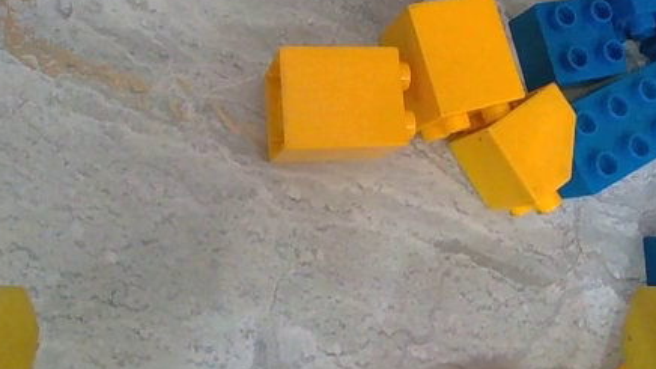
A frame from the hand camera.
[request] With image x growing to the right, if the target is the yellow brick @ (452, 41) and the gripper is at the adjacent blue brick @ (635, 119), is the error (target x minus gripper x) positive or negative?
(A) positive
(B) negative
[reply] (B)
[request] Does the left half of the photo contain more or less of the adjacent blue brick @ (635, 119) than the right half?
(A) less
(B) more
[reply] (A)
